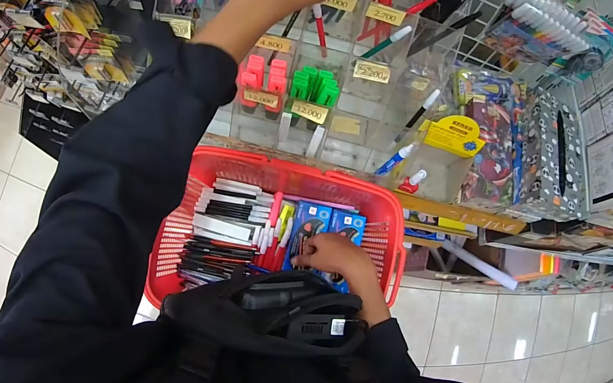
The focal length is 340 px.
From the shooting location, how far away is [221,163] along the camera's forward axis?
654mm

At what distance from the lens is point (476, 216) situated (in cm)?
58.9

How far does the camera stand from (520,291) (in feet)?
4.859

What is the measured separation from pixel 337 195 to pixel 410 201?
15.3 cm

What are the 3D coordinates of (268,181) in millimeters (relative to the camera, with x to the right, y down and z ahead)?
(-77, -20, 675)

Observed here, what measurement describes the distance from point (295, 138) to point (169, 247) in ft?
1.038

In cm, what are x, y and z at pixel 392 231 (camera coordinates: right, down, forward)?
(14.2, 6.9, 54.6)

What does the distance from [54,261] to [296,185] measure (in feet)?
1.699

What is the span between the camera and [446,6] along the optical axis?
1.256 feet

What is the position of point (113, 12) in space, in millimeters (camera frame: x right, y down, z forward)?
(-320, -289, 432)

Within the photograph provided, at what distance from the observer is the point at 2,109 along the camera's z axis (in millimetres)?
1312

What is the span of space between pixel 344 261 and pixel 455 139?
10.41 inches

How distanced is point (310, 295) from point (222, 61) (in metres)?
0.285

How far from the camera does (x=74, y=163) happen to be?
8.99 inches

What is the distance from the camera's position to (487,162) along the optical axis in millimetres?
532

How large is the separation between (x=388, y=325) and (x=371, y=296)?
6.0 centimetres

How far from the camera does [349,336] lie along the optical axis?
38.1 cm

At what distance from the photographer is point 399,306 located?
1.499m
